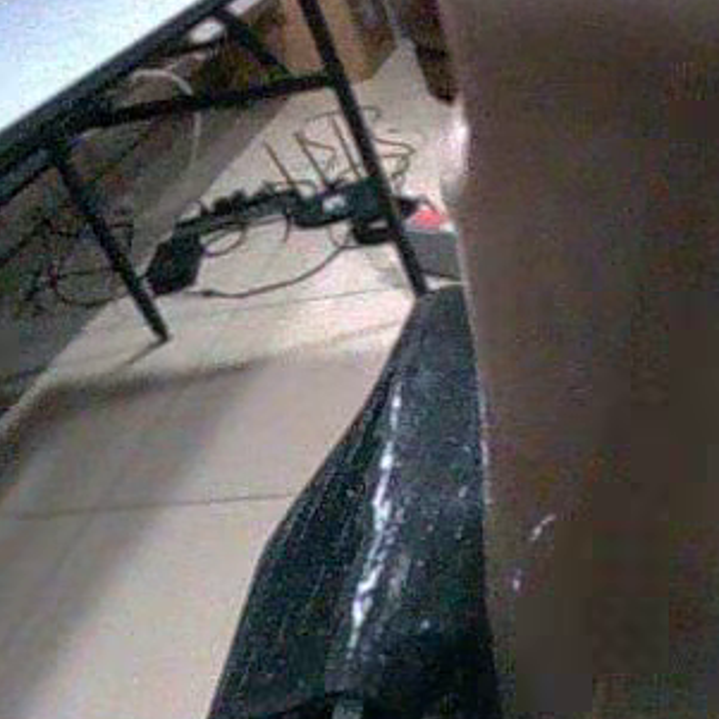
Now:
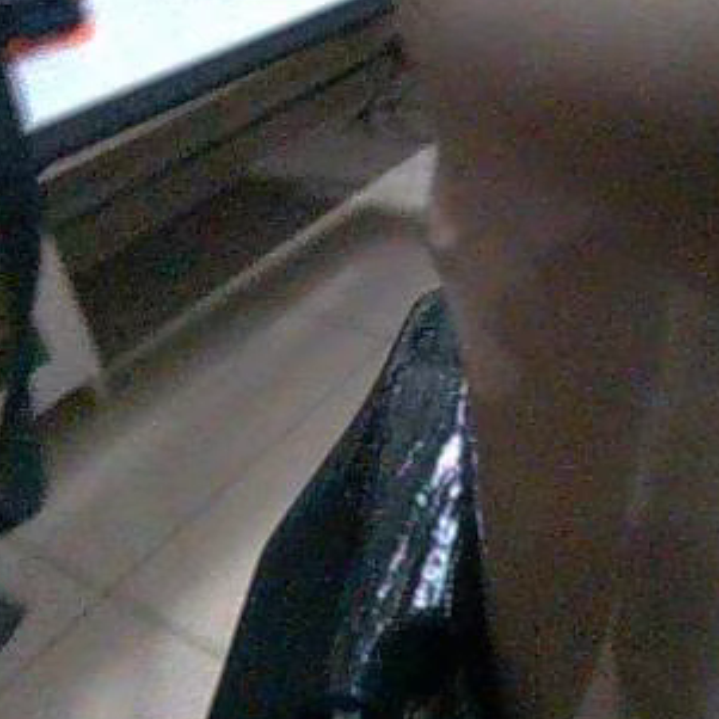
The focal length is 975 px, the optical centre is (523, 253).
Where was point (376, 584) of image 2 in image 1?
on the gripper
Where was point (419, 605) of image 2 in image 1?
moved
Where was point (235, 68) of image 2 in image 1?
out of view
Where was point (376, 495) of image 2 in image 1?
on the gripper
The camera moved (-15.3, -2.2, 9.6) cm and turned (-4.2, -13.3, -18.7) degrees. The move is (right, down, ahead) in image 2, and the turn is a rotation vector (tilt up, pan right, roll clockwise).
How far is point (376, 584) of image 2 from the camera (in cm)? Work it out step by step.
In image 1: it moves with the camera, so can't triangulate
Depth ≈ 5.8 cm
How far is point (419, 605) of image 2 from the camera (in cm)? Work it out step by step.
In image 1: it moved, so can't triangulate
Depth ≈ 5.6 cm
